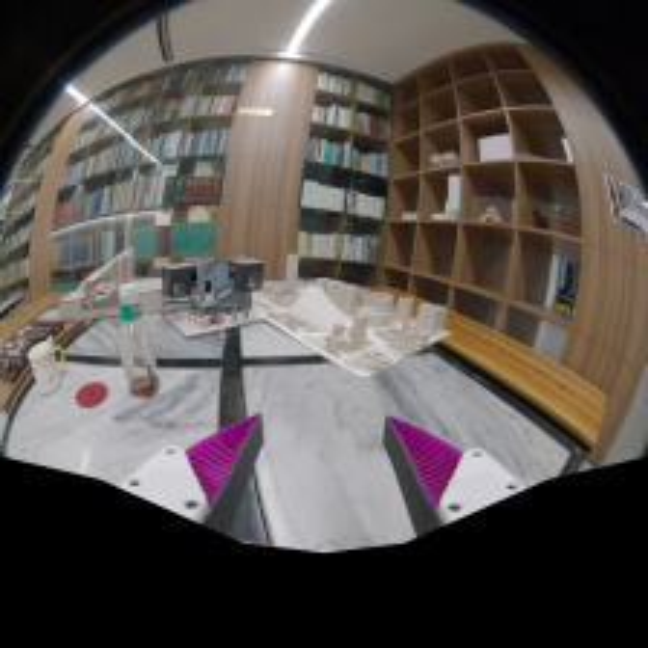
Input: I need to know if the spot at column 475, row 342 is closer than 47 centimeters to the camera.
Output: No.
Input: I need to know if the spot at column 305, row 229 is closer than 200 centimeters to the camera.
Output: No.
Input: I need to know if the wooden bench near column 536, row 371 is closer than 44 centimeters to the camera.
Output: No.
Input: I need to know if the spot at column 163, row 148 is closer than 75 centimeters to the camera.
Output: No.
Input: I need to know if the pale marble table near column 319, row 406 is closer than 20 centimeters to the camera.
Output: No.
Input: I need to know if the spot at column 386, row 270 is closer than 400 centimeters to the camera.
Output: Yes.
